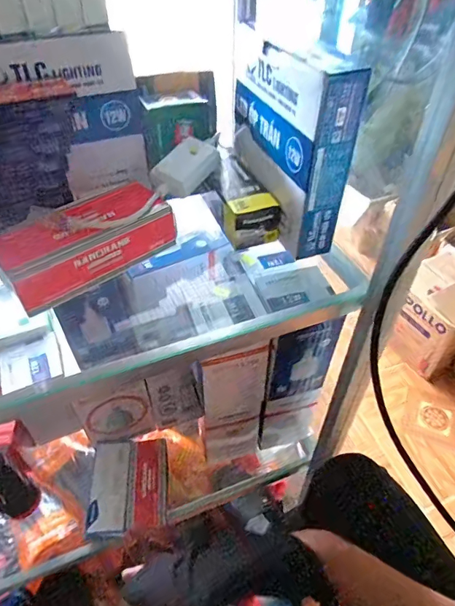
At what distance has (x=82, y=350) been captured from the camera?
58.4 cm

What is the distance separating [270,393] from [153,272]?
224mm

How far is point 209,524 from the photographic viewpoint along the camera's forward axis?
23.67 inches

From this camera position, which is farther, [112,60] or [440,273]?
[440,273]

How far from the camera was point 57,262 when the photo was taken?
385mm

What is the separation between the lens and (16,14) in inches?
15.33

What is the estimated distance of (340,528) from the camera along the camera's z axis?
55.1 cm

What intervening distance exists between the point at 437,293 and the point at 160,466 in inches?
37.54

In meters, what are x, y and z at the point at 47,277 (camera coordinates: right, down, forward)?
(-0.165, -0.024, 0.387)

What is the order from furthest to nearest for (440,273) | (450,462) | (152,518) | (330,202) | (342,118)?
(440,273)
(450,462)
(152,518)
(330,202)
(342,118)

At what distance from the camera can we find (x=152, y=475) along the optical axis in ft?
2.023

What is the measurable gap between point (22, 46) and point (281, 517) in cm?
63.4

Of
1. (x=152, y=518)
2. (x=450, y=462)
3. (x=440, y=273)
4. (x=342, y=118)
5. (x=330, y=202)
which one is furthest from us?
(x=440, y=273)

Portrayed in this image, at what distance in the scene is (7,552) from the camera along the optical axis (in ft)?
2.536

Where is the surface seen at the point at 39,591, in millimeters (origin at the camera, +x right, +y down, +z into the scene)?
(-334, 513, 747)

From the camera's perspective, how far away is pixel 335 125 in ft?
1.171

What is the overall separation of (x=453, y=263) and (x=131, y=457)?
120.5 centimetres

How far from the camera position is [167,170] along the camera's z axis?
44.8 cm

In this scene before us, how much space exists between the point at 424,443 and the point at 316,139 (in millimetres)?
1075

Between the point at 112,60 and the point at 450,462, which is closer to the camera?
the point at 112,60

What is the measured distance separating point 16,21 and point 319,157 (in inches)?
12.14

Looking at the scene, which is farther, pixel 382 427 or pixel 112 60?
pixel 382 427

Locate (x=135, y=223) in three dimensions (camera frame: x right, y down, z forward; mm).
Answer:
(-93, -80, 424)
